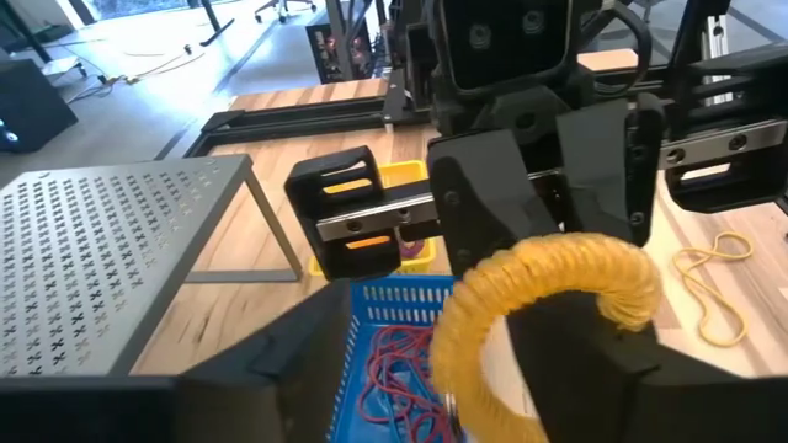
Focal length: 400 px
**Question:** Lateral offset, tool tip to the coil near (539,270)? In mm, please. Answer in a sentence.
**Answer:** The lateral move that lines the hand up with the coil near (539,270) is 18 mm right.

